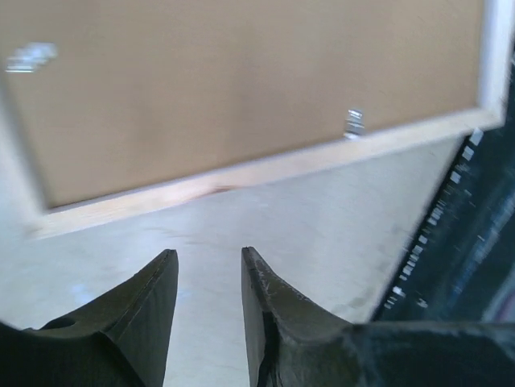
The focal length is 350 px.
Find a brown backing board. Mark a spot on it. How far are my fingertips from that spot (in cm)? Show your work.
Where the fingertips would meet: pixel (209, 255), depth ≈ 14.8 cm
Brown backing board: pixel (188, 88), depth ≈ 20.7 cm
Forward = object depth - fingertip depth = 20.7 - 14.8 = 5.9 cm
Right of the fingertips ≈ -1.6 cm
Down from the fingertips ≈ -9.0 cm
Distance = sqrt(forward^2 + right^2 + down^2) = sqrt(5.9^2 + (-1.6)^2 + (-9.0)^2) = 10.9 cm
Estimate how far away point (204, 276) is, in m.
0.27
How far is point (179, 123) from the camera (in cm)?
21.3
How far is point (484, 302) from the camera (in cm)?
33.0
